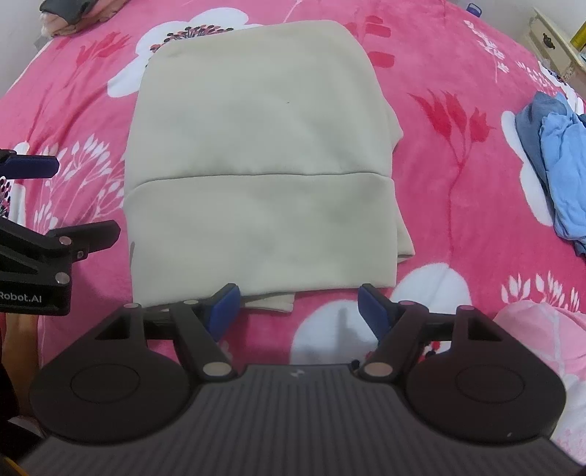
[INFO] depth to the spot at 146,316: 82 millimetres
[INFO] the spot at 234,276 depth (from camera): 175 millimetres
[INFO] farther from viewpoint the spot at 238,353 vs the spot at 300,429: The spot at 238,353
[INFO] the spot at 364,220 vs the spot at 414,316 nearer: The spot at 414,316
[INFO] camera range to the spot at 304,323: 189 millimetres
